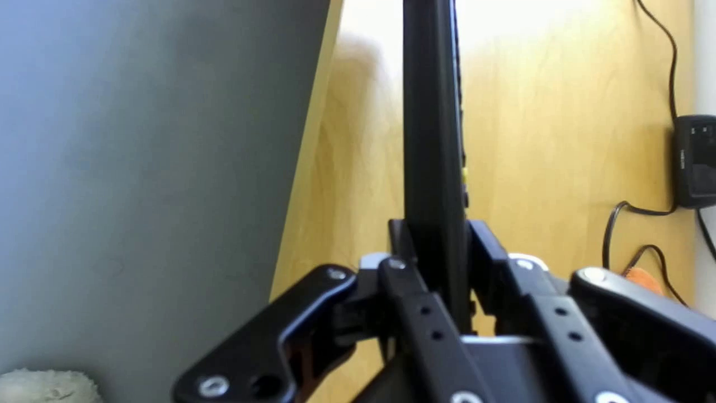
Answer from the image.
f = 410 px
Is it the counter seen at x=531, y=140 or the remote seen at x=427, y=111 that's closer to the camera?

remote

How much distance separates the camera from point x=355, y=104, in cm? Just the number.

24.9

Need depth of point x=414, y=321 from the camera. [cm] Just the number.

9.2

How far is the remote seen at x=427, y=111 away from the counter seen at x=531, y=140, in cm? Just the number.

21.3

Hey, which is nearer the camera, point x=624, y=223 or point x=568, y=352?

point x=568, y=352

